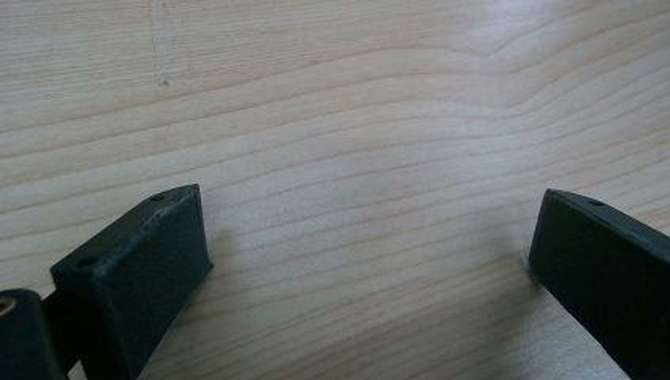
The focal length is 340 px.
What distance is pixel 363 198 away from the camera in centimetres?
10.4

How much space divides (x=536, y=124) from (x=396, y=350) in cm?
8.9

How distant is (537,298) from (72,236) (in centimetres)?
13.2

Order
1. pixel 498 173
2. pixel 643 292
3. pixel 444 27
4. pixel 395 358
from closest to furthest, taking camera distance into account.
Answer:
pixel 643 292 → pixel 395 358 → pixel 498 173 → pixel 444 27

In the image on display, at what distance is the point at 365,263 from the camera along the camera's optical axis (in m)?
0.096

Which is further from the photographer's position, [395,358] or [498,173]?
[498,173]

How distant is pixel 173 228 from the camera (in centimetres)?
7.2

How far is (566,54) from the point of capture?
0.432 feet

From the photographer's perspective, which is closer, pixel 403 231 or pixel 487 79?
pixel 403 231

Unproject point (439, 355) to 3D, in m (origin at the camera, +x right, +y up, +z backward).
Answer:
(0.027, -0.042, -0.087)

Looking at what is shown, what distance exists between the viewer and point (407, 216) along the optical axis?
10.2cm

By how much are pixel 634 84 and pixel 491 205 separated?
0.080 m

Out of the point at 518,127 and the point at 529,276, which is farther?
the point at 518,127

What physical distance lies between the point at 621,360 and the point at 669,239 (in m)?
0.024

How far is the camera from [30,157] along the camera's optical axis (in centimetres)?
10.7

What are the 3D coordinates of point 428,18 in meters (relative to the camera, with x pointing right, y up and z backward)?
(0.038, 0.070, -0.139)

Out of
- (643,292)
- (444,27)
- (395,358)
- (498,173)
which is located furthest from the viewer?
(444,27)

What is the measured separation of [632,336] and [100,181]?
136 millimetres

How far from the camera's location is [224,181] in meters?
0.106

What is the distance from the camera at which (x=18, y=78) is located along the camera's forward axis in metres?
0.121

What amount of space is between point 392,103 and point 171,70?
0.080 meters

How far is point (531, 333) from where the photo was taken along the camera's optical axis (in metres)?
0.090

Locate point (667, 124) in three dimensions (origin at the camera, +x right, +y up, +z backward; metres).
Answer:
(0.116, 0.023, -0.119)
